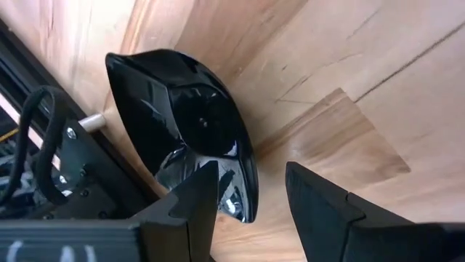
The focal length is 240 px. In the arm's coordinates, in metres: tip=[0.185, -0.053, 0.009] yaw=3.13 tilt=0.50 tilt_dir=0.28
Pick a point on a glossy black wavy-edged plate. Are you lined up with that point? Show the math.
Glossy black wavy-edged plate: pixel (200, 113)
Spot straight below the gripper: (258, 170)
Error right in the image ≈ -0.030 m
Error up in the image ≈ 0.025 m
Image right, in the arm's axes = (cos(yaw), sin(yaw)) = (cos(3.13), sin(3.13)) = (-1.000, 0.012)
Image up, in the arm's axes = (-sin(yaw), cos(yaw)) = (-0.012, -1.000)
Move = error right × image right + error up × image up = -0.030 × (-1.000, 0.012) + 0.025 × (-0.012, -1.000) = (0.030, -0.025) m
Target = tip + move = (0.185, -0.053) + (0.030, -0.025) = (0.215, -0.078) m
Distance to move = √(0.030² + (-0.025)²) = 0.039 m
Lined up (within 0.02 m)? 0.039 ≥ 0.02, so no
